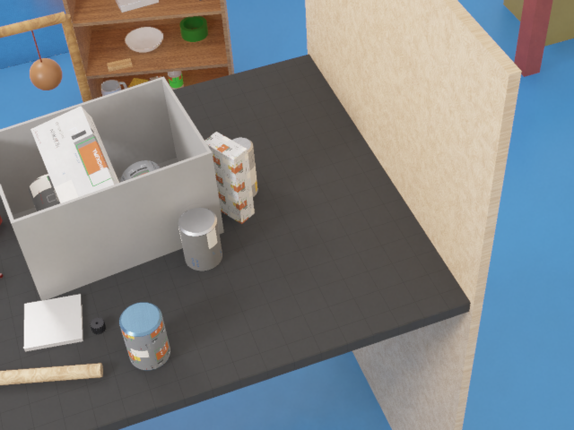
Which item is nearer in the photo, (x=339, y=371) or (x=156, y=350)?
(x=156, y=350)

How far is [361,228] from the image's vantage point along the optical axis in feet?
6.088

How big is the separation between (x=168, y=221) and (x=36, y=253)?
10.01 inches

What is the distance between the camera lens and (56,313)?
5.691 feet

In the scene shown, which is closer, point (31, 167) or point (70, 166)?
point (70, 166)

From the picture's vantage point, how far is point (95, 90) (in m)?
3.498

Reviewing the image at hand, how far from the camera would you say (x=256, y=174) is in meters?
1.906

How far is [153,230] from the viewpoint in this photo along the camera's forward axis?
69.91 inches

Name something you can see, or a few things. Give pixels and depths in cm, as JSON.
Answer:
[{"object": "box", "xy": [232, 177], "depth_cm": 179.4}, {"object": "can", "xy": [200, 238], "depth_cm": 172.7}]

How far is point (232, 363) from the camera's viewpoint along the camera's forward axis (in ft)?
5.404

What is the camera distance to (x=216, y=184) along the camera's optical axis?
1.770 meters

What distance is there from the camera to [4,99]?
3654 millimetres

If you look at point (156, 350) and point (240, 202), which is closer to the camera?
point (156, 350)

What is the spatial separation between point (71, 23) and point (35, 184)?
13.30 inches

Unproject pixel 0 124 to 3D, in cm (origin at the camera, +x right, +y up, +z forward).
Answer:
(-110.4, 35.1, 355.2)

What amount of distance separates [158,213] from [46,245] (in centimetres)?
21.5

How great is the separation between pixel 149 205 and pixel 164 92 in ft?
0.942

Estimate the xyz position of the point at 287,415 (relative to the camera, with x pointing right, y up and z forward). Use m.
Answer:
(0.001, -0.566, 2.601)
